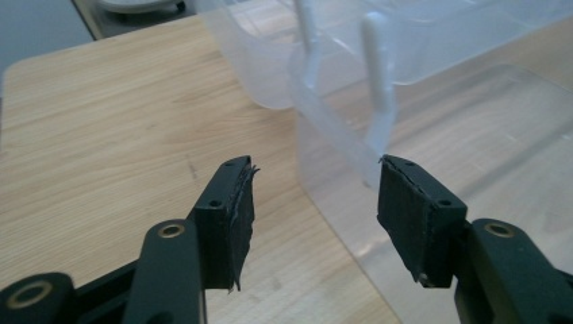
Kindly provide the distance between the spot at (x=56, y=267) and the spot at (x=276, y=292). Report lengths in centimetres. Just the number. 15.5
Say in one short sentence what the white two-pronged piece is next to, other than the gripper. The white two-pronged piece is next to the clear plastic container.
Distance of the spot at (x=142, y=155) from the lens, in centimetres? Just the number. 26.6
how far the spot at (x=142, y=155) from the white hinge strut @ (x=377, y=87)
Report lengths in centimetres. Just the number. 22.3
distance from camera to the white hinge strut @ (x=377, y=87), in centimetres? Just the number. 12.5
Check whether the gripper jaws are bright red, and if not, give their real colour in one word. Black
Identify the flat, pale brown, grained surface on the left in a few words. A wooden tabletop
